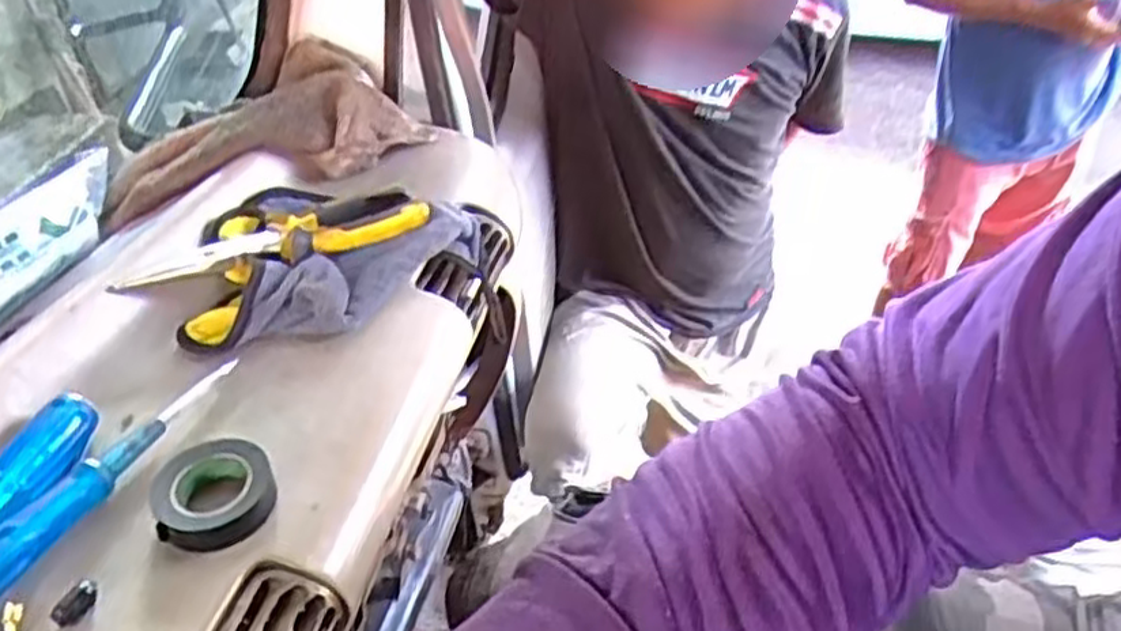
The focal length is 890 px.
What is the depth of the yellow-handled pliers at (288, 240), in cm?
58.8
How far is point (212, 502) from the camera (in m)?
0.427
